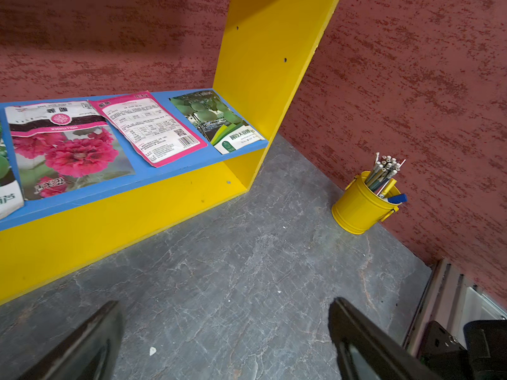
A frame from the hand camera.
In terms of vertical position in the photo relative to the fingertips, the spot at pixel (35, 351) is further down.
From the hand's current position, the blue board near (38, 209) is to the left.
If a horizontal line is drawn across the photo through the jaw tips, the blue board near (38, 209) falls above it.
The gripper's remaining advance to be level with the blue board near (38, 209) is 0.122m.
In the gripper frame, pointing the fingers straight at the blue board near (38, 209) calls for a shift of 0.189m to the left and 0.027m down.
